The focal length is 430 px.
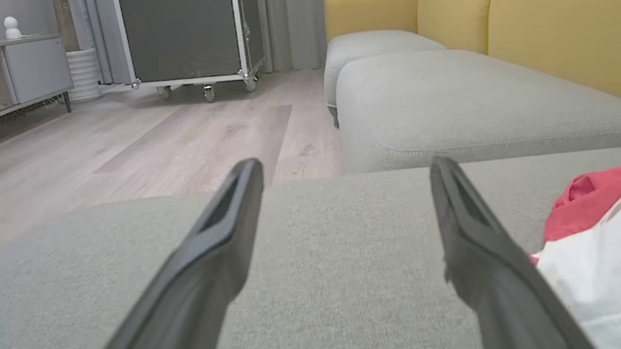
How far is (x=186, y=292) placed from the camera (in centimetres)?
7.6

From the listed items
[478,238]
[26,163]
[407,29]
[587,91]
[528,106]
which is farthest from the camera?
[407,29]

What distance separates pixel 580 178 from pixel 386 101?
2.046ft

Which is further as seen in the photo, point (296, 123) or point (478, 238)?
point (296, 123)

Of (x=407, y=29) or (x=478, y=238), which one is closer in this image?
(x=478, y=238)

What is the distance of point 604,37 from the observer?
3.063 ft

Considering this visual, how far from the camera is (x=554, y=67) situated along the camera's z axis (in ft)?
3.819

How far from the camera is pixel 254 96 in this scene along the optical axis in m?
2.816

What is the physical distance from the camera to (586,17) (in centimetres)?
99.6

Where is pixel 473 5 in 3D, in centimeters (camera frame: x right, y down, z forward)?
(69.6, -72.2, 173.0)

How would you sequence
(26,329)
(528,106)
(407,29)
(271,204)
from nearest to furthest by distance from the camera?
1. (26,329)
2. (271,204)
3. (528,106)
4. (407,29)

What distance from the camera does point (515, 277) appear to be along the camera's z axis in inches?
2.81

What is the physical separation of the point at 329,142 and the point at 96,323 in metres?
1.560

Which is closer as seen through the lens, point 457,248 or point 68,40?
point 457,248

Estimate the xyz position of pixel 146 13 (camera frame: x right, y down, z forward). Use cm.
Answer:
(-98.2, -96.6, 256.6)

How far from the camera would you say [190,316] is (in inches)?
2.90

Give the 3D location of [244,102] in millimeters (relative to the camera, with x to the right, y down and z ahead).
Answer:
(-408, -454, 2690)

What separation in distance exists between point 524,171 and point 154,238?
15.49 inches

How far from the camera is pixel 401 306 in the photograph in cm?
29.1

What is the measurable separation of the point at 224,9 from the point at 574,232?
101.85 inches

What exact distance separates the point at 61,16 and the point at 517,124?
3.262 meters

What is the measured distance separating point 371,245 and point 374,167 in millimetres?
426

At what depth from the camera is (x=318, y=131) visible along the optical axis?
1.999 m
